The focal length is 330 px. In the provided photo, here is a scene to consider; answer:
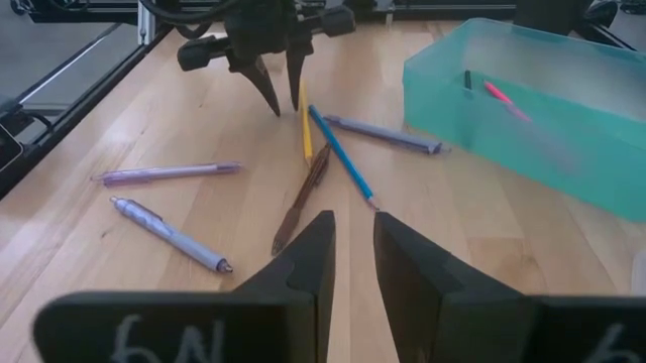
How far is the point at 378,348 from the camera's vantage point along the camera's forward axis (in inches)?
8.10

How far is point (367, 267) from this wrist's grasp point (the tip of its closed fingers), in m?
0.148

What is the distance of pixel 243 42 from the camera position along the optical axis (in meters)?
0.310

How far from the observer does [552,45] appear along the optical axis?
0.388m

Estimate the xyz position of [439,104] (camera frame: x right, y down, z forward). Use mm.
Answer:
(118, -77, 333)

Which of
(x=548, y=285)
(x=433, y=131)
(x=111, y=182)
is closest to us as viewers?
(x=548, y=285)

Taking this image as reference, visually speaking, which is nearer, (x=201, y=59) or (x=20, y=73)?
(x=201, y=59)

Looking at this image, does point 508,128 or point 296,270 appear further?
point 508,128

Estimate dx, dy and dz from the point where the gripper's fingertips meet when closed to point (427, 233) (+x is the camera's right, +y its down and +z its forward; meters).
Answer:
(0.075, 0.025, 0.159)

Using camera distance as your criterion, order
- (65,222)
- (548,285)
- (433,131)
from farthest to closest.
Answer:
(433,131), (65,222), (548,285)

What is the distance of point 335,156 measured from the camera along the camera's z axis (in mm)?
341

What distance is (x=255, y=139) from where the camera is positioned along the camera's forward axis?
1.192 ft

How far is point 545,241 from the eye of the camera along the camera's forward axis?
260 millimetres

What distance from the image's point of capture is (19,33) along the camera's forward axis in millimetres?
2830

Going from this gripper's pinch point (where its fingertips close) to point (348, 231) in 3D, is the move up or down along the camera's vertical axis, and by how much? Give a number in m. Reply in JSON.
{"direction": "down", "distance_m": 0.024}

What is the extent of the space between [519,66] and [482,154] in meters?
0.181

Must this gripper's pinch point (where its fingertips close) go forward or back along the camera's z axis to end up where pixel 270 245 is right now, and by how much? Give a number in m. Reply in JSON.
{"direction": "forward", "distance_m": 0.154}

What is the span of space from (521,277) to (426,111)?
186mm

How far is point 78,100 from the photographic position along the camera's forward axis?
1.396 ft

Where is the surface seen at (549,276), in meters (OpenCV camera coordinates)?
(0.166, 0.071, 0.238)

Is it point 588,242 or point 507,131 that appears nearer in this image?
point 588,242

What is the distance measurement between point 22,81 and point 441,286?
305.2 cm

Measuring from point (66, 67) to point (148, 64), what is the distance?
250.1cm

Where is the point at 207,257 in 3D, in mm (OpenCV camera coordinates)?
(-86, 58, 245)

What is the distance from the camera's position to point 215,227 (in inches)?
10.90

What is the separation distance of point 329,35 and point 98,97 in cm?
32.9

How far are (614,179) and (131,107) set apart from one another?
0.514 metres
